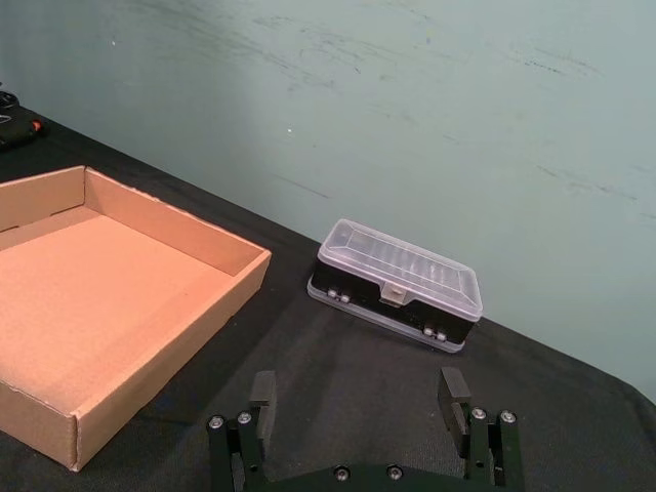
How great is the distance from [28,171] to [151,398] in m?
0.317

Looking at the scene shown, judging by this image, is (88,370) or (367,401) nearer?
(88,370)

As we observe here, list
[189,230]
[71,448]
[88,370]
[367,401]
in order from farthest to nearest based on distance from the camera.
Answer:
1. [189,230]
2. [367,401]
3. [88,370]
4. [71,448]

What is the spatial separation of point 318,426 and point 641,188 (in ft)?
1.919

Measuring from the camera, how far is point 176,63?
750 millimetres

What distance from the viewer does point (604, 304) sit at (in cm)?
64.6

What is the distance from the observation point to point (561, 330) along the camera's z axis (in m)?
0.686

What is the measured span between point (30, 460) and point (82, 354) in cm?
6.7

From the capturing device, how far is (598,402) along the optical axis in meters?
0.383

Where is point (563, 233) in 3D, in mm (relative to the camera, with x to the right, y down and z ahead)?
(370, -22, 628)

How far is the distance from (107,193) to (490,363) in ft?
1.294

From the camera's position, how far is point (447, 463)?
0.266 metres

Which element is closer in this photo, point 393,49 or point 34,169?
point 34,169

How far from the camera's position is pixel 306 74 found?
0.677 meters

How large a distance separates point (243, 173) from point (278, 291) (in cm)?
47.0

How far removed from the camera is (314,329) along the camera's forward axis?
0.342 meters

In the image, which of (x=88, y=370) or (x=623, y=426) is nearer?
(x=88, y=370)

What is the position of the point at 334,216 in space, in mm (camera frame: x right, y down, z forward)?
(14, -56, 754)

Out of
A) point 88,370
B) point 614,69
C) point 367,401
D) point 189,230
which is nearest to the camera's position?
point 88,370

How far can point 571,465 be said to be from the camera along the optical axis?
0.301 meters

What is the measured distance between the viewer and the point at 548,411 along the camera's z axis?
348mm

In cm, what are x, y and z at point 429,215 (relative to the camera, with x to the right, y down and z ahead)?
(17.6, -5.3, 69.1)

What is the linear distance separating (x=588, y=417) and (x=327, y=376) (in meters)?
0.248
